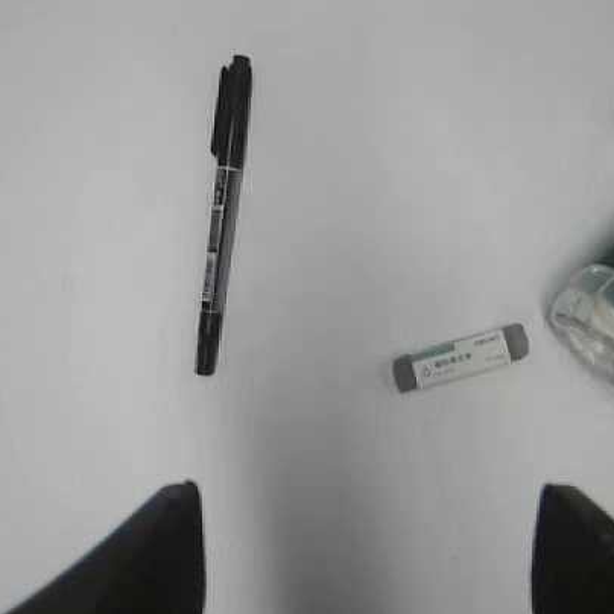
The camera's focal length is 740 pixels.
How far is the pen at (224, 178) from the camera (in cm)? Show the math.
Real size ≈ 13.5 cm
Endpoints: (200, 374), (239, 56)
Size in pixels = sqrt((239 - 200)^2 + (374 - 56)^2) = 320 px
Depth = focal length * real size / size in pixels = 740 * 13.5 / 320 = 31.2 cm
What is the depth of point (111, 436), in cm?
32.5
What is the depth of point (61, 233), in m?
0.323
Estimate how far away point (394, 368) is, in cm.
32.6
